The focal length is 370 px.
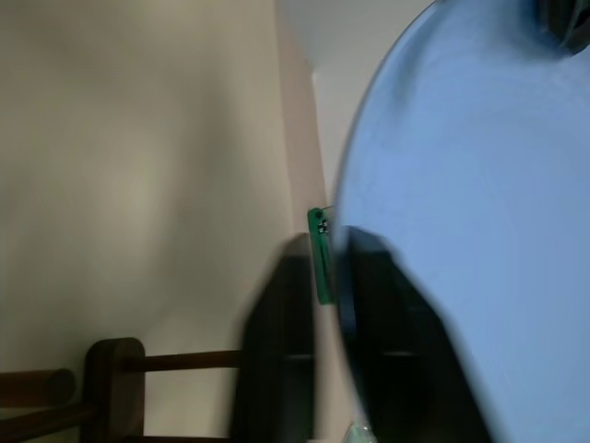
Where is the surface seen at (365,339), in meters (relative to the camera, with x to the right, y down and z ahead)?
(0.015, 0.023, 0.070)

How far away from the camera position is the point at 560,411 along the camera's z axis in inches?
5.17

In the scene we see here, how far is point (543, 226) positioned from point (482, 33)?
7.8cm

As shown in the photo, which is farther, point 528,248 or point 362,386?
point 528,248

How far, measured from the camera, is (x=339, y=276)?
8.4 cm

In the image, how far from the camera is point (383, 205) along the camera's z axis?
0.113m

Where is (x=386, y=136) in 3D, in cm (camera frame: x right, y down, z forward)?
(3.0, -2.7, 11.3)

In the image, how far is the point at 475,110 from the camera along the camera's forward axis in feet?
0.442

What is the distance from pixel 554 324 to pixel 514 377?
0.091 ft

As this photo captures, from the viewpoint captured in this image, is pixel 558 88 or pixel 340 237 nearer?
pixel 340 237

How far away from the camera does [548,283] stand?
14.0 centimetres

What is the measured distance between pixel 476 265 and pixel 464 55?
74 millimetres

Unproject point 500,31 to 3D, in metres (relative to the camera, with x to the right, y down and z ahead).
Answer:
(0.076, -0.069, 0.130)

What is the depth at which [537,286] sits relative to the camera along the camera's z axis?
0.453 ft

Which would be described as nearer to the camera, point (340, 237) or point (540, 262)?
point (340, 237)

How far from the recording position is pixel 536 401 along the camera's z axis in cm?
13.0

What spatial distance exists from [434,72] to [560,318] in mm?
105

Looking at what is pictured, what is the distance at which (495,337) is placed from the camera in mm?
128

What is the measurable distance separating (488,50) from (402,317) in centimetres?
11.4

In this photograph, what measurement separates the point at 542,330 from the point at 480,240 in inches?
1.69

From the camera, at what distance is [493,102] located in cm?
13.8
